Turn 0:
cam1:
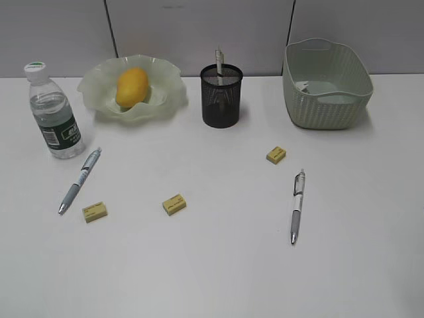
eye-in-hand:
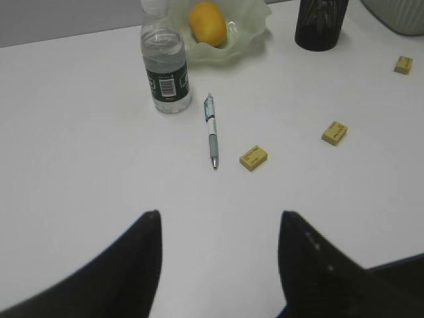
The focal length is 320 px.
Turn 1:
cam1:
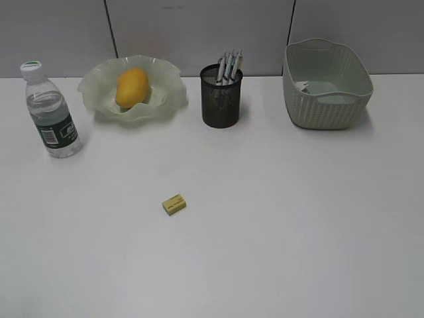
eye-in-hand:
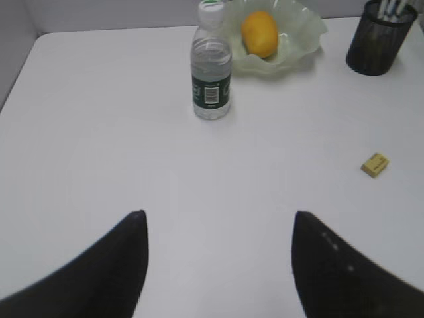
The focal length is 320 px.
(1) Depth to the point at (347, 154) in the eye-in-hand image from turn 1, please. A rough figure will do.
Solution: 0.46 metres
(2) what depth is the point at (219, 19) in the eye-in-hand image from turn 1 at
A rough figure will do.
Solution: 0.42 metres
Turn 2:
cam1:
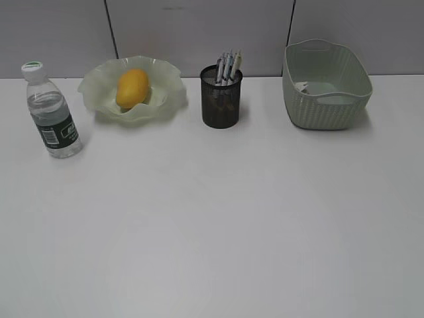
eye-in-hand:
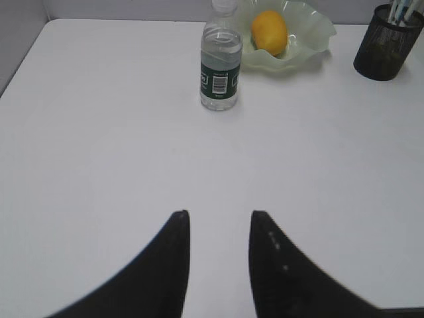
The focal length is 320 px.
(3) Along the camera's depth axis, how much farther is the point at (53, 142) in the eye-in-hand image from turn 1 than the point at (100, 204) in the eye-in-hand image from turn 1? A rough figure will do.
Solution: 0.07 metres
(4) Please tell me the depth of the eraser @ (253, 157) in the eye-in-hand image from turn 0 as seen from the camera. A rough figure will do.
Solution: 0.43 metres
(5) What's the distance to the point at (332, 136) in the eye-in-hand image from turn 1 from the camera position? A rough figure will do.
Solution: 0.49 metres
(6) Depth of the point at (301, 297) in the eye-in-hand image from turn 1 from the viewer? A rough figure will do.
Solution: 0.11 metres
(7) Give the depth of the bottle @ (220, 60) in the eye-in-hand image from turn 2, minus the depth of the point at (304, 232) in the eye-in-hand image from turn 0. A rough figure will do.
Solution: 0.35 metres
